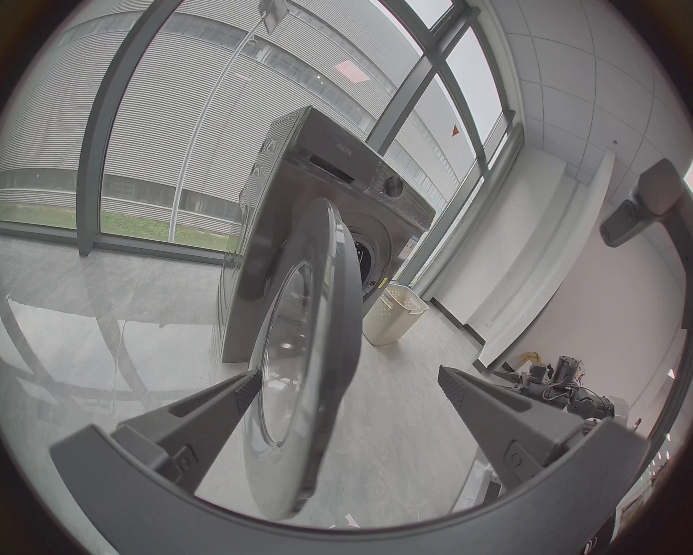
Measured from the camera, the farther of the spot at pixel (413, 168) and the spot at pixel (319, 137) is the spot at pixel (413, 168).
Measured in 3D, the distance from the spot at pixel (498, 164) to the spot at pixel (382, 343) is 9 feet.
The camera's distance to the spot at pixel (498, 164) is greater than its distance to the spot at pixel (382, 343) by 2 feet.
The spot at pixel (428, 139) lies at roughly 4 feet from the camera.
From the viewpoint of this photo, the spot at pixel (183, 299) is 2 feet away.
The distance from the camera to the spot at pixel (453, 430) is 3 feet.
